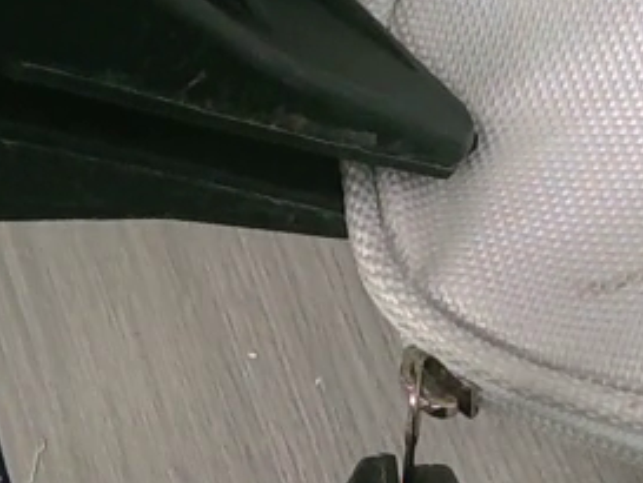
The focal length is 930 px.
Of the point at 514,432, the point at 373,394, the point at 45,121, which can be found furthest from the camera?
the point at 373,394

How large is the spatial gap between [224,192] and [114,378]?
186 millimetres

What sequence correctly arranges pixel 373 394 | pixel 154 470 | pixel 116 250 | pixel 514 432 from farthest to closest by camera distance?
pixel 116 250, pixel 154 470, pixel 373 394, pixel 514 432

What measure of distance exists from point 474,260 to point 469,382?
17 millimetres

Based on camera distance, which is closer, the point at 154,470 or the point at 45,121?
the point at 45,121

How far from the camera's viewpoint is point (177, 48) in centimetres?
10.1

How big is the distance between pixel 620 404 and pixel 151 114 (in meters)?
0.068

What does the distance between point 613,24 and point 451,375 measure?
0.055 meters

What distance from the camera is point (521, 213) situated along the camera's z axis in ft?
0.423

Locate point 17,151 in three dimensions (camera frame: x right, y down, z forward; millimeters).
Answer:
(-31, -9, 102)

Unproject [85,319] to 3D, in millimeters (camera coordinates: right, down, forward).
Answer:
(-74, 25, 301)

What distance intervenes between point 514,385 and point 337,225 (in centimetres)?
3.4

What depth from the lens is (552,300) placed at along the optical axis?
125 millimetres

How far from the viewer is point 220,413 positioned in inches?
10.51

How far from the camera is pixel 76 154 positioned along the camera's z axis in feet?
0.347

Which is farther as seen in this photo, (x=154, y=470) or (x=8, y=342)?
(x=8, y=342)

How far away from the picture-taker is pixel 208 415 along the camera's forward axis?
270 mm

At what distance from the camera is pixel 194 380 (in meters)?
0.274

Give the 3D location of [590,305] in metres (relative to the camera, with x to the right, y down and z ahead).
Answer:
(0.037, 0.009, 0.124)

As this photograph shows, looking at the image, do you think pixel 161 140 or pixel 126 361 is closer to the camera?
pixel 161 140

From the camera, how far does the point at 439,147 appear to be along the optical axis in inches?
5.05

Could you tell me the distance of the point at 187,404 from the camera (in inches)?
10.79
